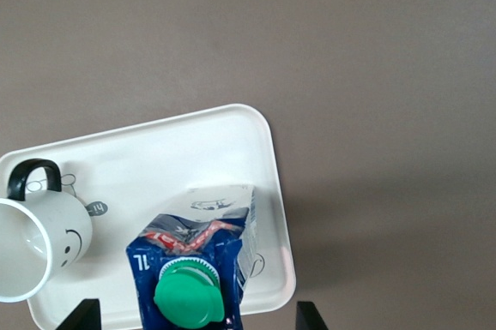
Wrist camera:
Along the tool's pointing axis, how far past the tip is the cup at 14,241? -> 0.174m
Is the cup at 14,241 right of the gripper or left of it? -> left
